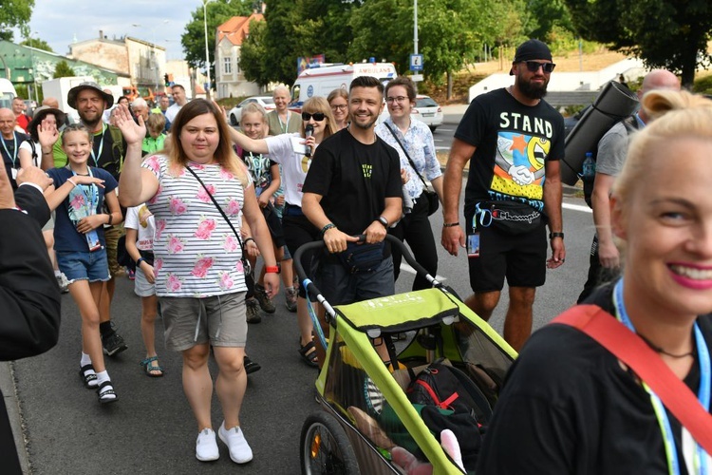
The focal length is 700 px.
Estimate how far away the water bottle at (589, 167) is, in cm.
477.0
